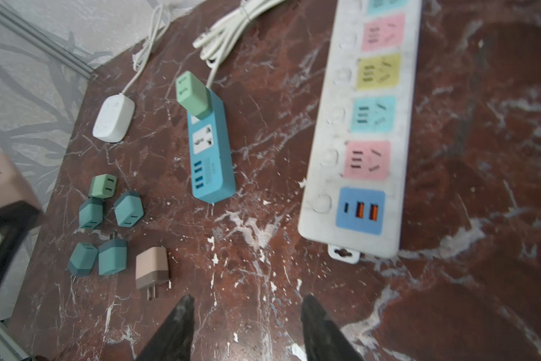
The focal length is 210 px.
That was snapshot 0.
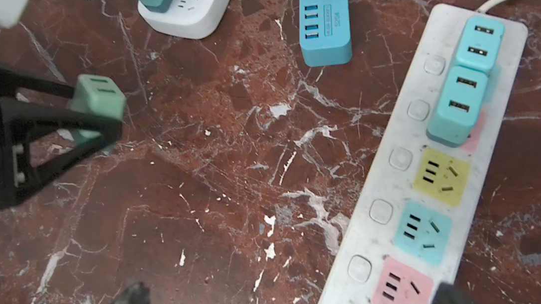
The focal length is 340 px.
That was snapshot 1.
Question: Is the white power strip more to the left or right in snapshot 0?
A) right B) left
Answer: A

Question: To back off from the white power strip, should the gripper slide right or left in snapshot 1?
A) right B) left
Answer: B

